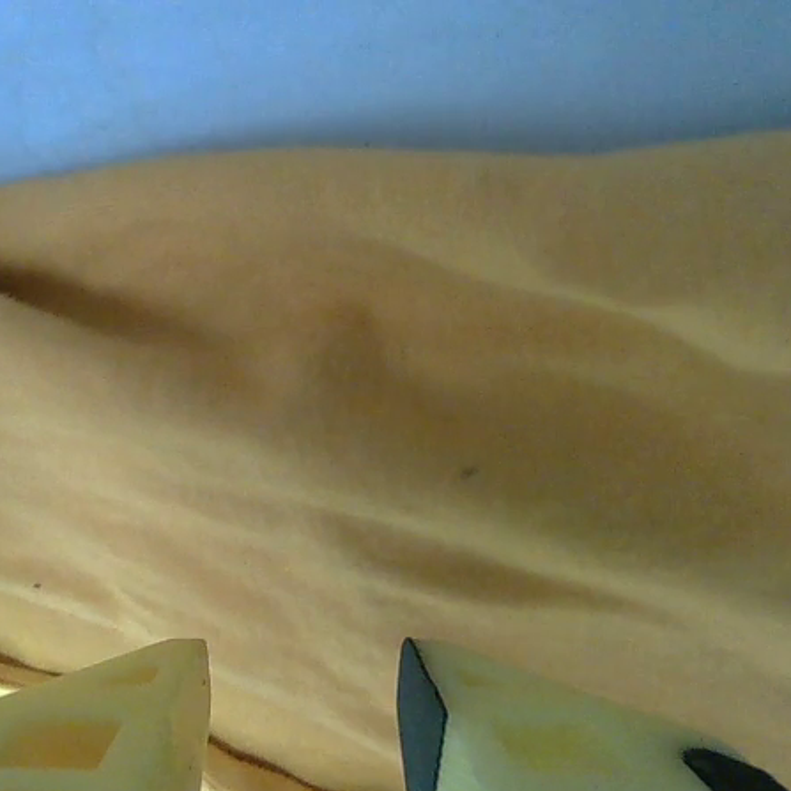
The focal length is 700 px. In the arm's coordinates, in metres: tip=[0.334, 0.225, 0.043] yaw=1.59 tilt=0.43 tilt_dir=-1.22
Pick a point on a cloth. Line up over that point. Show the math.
Cloth: pixel (407, 390)
Spot straight below the gripper: (356, 577)
Gap right in the image: about 0.005 m
Gap up in the image: about 0.034 m
Image right, in the arm's axes = (cos(yaw), sin(yaw)) = (cos(1.59), sin(1.59)) = (-0.019, 1.000)
Image up, in the arm's axes = (-sin(yaw), cos(yaw)) = (-1.000, -0.019)
Move = gap right * image right + gap up * image up = 0.005 * (-0.019, 1.000) + 0.034 * (-1.000, -0.019) = (-0.034, 0.004) m
Target = tip + move = (0.334, 0.225) + (-0.034, 0.004) = (0.300, 0.229) m
Distance to move = sqrt((-0.034)^2 + 0.004^2) = 0.034 m
Lined up already (within 0.02 m)? 0.034 >= 0.02, so no
